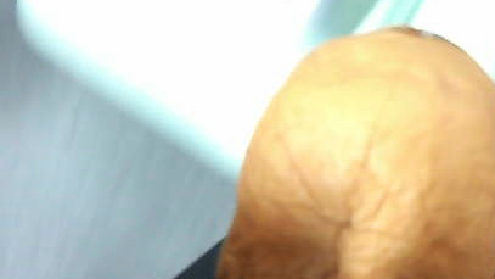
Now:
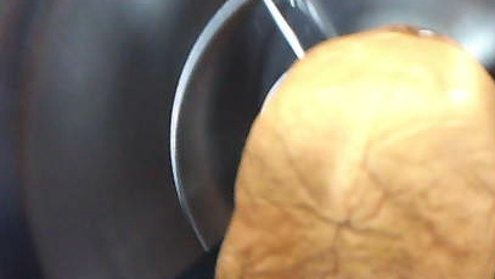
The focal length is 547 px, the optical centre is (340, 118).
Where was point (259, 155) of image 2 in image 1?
moved
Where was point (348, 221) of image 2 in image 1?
moved
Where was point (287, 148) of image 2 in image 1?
moved
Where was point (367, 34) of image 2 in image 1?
moved
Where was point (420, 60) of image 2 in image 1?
moved
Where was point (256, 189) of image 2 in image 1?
moved
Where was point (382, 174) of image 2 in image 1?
moved
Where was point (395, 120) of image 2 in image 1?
moved
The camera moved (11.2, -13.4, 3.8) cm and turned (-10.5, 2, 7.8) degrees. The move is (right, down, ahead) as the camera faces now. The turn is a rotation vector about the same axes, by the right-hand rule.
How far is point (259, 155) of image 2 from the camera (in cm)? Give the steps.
Match in image 1: it moved, so can't triangulate
Estimated depth ≈ 8.1 cm
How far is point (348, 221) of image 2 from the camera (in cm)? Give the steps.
Match in image 1: it moved, so can't triangulate
Estimated depth ≈ 7.6 cm
